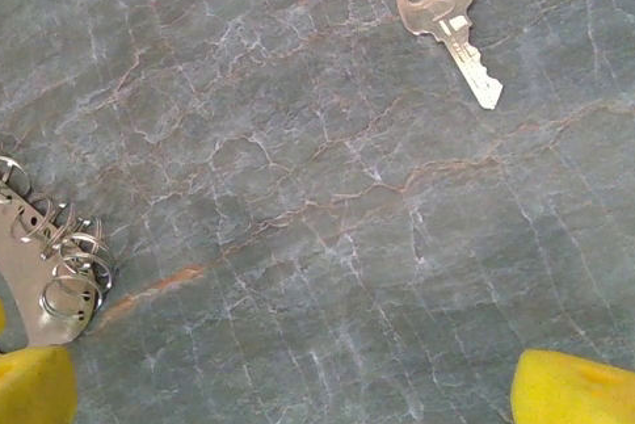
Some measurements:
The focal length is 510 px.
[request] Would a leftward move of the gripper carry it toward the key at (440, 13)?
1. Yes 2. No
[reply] 2. No
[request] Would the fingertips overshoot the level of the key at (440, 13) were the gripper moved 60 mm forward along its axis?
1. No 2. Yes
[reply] 1. No
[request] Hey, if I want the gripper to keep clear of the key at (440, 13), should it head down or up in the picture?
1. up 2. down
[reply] 2. down
